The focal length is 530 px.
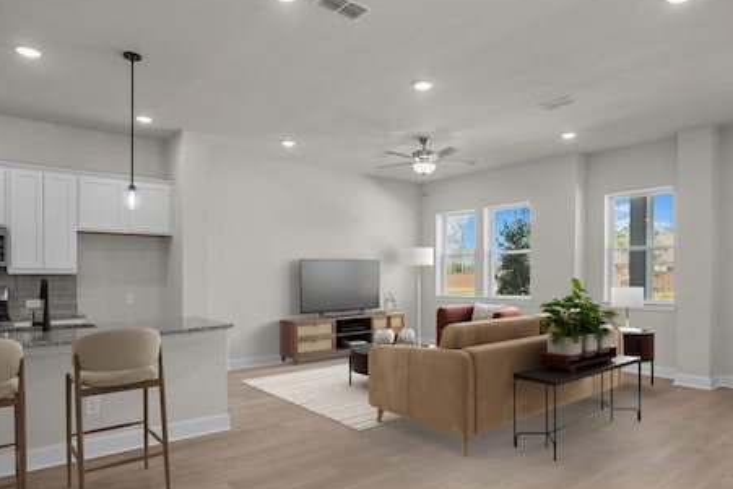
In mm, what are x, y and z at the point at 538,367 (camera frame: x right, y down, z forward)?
(1313, 941, 3951)

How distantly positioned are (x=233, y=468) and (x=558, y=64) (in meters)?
3.68

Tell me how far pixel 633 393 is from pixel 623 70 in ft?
10.5

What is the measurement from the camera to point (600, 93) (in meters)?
4.57

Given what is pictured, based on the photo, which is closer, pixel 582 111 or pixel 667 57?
pixel 667 57

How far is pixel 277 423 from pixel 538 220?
4.64m

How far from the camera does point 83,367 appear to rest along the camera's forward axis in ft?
9.82

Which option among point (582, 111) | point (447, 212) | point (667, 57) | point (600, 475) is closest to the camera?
point (600, 475)

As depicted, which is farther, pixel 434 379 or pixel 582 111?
pixel 582 111

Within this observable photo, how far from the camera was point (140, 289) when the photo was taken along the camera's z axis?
6109 millimetres

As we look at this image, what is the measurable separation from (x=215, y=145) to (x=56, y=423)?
12.8 ft

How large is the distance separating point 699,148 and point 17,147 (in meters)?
7.04

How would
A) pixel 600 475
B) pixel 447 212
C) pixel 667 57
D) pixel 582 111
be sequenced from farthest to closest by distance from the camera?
1. pixel 447 212
2. pixel 582 111
3. pixel 667 57
4. pixel 600 475

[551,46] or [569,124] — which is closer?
[551,46]

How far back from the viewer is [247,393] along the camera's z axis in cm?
547

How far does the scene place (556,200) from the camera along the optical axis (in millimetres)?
7091

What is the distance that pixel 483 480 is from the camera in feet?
10.4

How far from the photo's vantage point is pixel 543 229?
285 inches

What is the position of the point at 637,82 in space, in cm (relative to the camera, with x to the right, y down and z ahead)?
(223, -133, 429)

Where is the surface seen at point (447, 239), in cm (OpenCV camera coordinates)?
(139, -8, 890)

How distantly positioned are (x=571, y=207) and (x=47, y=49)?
19.3 ft

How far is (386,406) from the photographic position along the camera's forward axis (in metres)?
4.30

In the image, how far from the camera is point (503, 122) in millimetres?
5505
